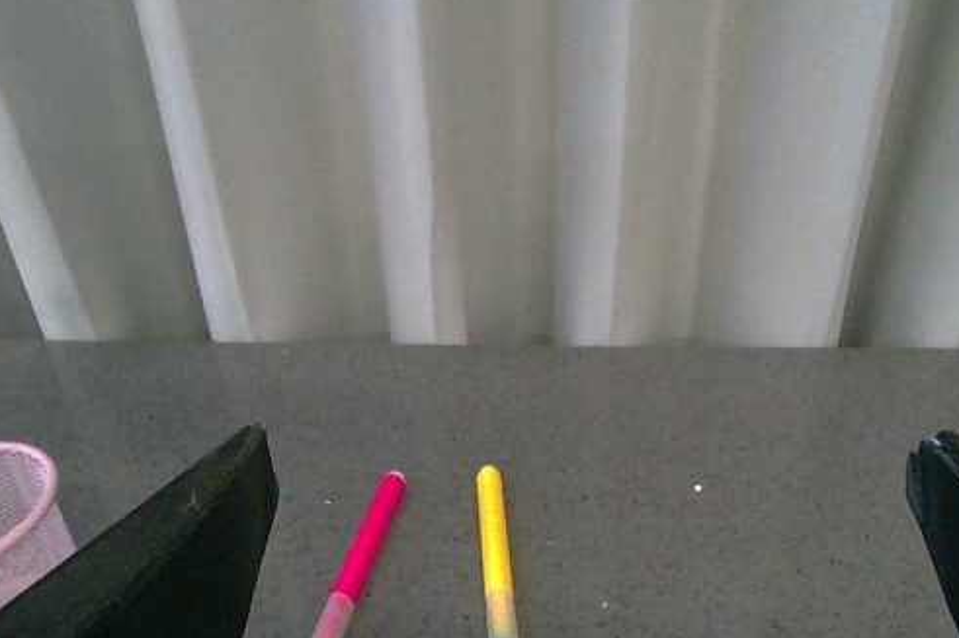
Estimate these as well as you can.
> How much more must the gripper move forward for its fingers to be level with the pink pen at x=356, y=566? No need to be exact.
~22 centimetres.
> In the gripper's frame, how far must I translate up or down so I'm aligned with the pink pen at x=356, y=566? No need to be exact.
Down 29 centimetres.
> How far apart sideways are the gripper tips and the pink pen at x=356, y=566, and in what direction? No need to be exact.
Left 10 centimetres.
